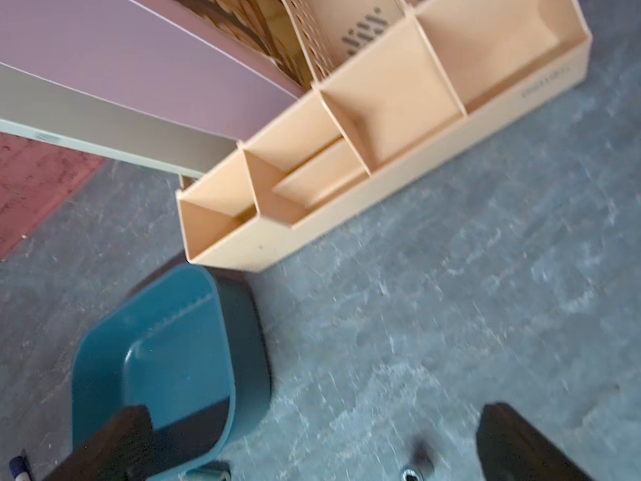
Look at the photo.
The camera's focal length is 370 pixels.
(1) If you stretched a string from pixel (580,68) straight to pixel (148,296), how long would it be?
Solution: I get 0.424 m.
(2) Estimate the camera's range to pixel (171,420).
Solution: Pixel (171,420) sits about 0.425 m away.
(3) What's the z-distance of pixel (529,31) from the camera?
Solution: Approximately 0.289 m.
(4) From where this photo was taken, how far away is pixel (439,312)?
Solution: About 0.302 m from the camera.
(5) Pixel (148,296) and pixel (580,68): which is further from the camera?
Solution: Looks like pixel (148,296).
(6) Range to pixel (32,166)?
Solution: Somewhere near 0.614 m.
